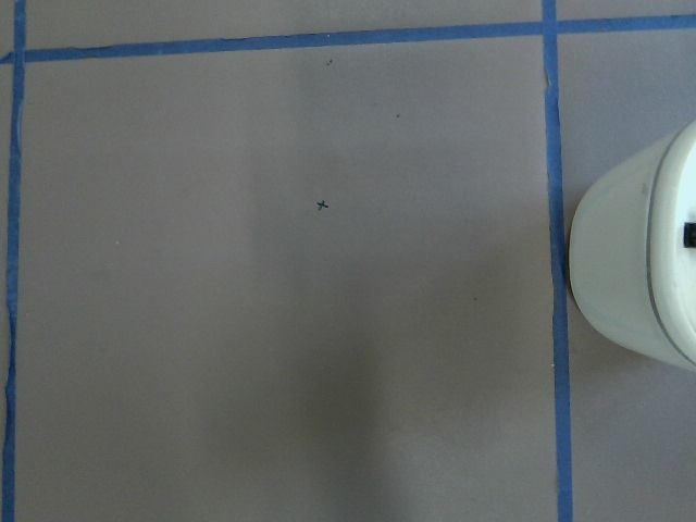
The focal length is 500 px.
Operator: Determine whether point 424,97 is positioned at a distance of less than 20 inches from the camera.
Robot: Yes.
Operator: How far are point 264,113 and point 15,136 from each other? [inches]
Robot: 7.6
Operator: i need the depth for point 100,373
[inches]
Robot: 14.7
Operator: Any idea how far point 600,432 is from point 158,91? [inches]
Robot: 16.0
